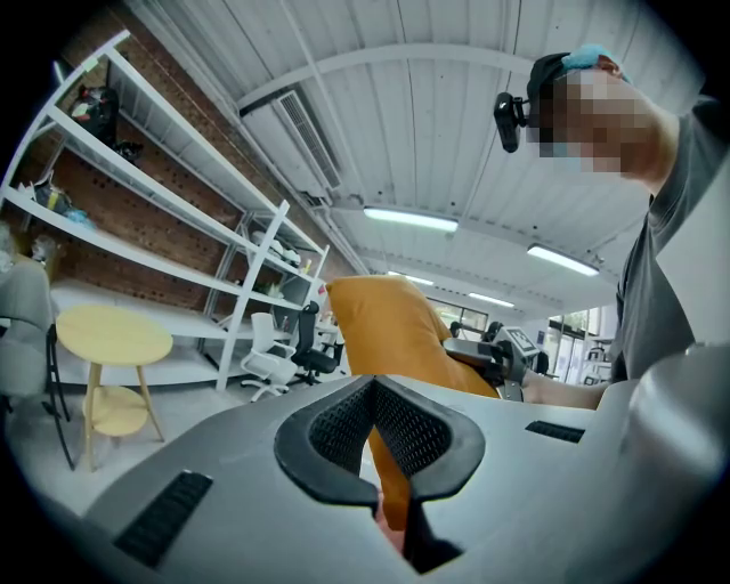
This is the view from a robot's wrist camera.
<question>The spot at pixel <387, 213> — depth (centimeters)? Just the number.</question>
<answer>210.6</answer>
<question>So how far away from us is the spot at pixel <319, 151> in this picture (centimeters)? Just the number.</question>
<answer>154.9</answer>
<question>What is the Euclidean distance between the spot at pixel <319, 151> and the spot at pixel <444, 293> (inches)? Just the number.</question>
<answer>212.6</answer>
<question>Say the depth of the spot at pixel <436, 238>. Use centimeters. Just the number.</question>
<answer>300.4</answer>
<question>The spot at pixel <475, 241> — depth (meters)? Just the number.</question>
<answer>2.607</answer>
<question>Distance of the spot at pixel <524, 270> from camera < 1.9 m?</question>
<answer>No</answer>
